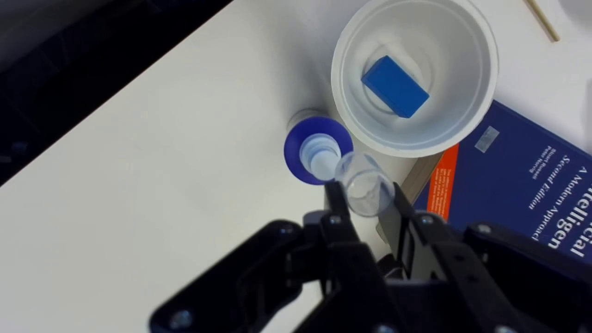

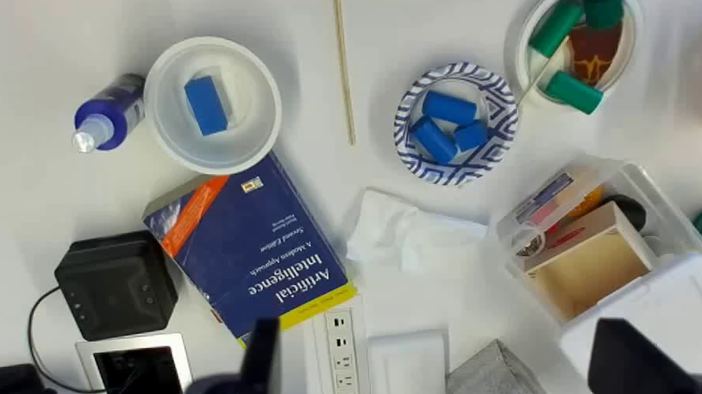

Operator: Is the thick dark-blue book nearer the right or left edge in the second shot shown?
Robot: left
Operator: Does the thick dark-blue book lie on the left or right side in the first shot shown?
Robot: right
